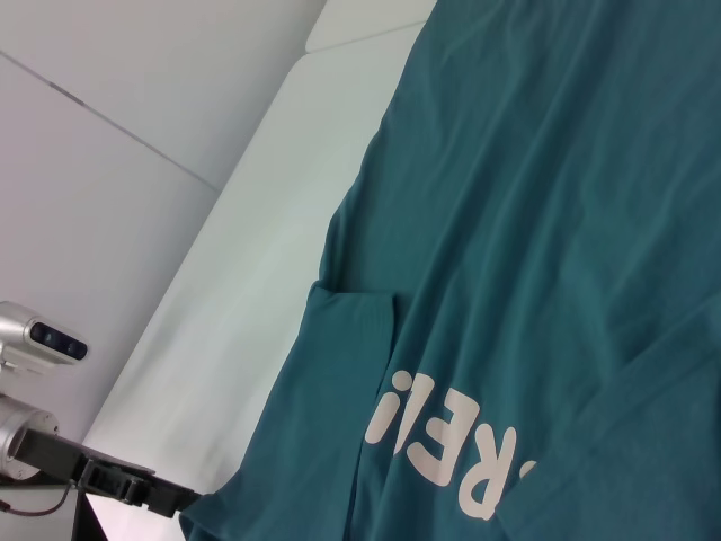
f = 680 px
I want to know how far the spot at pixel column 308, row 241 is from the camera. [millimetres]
666 mm.

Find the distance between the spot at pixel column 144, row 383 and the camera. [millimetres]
823 mm.

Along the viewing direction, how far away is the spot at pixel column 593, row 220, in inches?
15.3 in.

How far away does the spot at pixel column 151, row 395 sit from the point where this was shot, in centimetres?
78.7 cm.

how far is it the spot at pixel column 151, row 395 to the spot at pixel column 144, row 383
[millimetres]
42 mm.

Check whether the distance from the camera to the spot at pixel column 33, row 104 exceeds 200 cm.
Nope.

